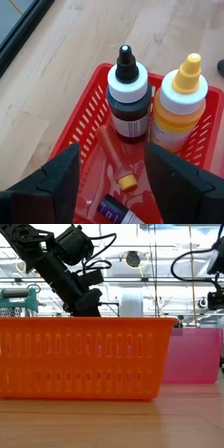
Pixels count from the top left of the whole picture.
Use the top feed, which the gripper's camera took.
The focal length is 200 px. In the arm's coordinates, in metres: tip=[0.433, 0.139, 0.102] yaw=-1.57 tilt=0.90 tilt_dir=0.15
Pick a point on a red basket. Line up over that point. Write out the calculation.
Red basket: at (91, 115)
Where the gripper would land: (121, 181)
Offset right in the image ≈ -0.024 m
Offset up in the image ≈ 0.060 m
Image right, in the arm's axes = (cos(yaw), sin(yaw)) = (cos(-1.57), sin(-1.57)) = (0.001, -1.000)
Image up, in the arm's axes = (-sin(yaw), cos(yaw)) = (1.000, 0.001)
Move = offset right × image right + offset up × image up = -0.024 × (0.001, -1.000) + 0.060 × (1.000, 0.001) = (0.060, 0.024) m
Target = tip + move = (0.433, 0.139) + (0.060, 0.024) = (0.493, 0.163) m
Length of the move = √(0.060² + 0.024²) = 0.065 m
Already lined up (within 0.02 m)? 0.065 ≥ 0.02, so no
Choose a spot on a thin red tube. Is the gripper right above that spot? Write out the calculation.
Thin red tube: at (115, 157)
Where the gripper would land: (121, 181)
Offset right in the image ≈ -0.004 m
Offset up in the image ≈ 0.022 m
Image right, in the arm's axes = (cos(yaw), sin(yaw)) = (cos(-1.57), sin(-1.57)) = (0.001, -1.000)
Image up, in the arm's axes = (-sin(yaw), cos(yaw)) = (1.000, 0.001)
Move = offset right × image right + offset up × image up = -0.004 × (0.001, -1.000) + 0.022 × (1.000, 0.001) = (0.022, 0.004) m
Target = tip + move = (0.433, 0.139) + (0.022, 0.004) = (0.455, 0.143) m
Length of the move = √(0.022² + 0.004²) = 0.022 m
Lined up (within 0.02 m)? 0.022 ≥ 0.02, so no
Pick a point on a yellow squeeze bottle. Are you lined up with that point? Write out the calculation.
Yellow squeeze bottle: at (179, 102)
Where the gripper would land: (121, 181)
Offset right in the image ≈ 0.042 m
Offset up in the image ≈ 0.026 m
Image right, in the arm's axes = (cos(yaw), sin(yaw)) = (cos(-1.57), sin(-1.57)) = (0.001, -1.000)
Image up, in the arm's axes = (-sin(yaw), cos(yaw)) = (1.000, 0.001)
Move = offset right × image right + offset up × image up = 0.042 × (0.001, -1.000) + 0.026 × (1.000, 0.001) = (0.026, -0.042) m
Target = tip + move = (0.433, 0.139) + (0.026, -0.042) = (0.459, 0.097) m
Length of the move = √(0.026² + (-0.042)²) = 0.049 m
Lined up (within 0.02 m)? 0.049 ≥ 0.02, so no
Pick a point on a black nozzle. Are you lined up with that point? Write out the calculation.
Black nozzle: at (127, 68)
Where the gripper would land: (121, 181)
Offset right in the image ≈ 0.014 m
Offset up in the image ≈ 0.046 m
Image right, in the arm's axes = (cos(yaw), sin(yaw)) = (cos(-1.57), sin(-1.57)) = (0.001, -1.000)
Image up, in the arm's axes = (-sin(yaw), cos(yaw)) = (1.000, 0.001)
Move = offset right × image right + offset up × image up = 0.014 × (0.001, -1.000) + 0.046 × (1.000, 0.001) = (0.046, -0.014) m
Target = tip + move = (0.433, 0.139) + (0.046, -0.014) = (0.479, 0.125) m
Length of the move = √(0.046² + (-0.014)²) = 0.048 m
Lined up (within 0.02 m)? 0.048 ≥ 0.02, so no
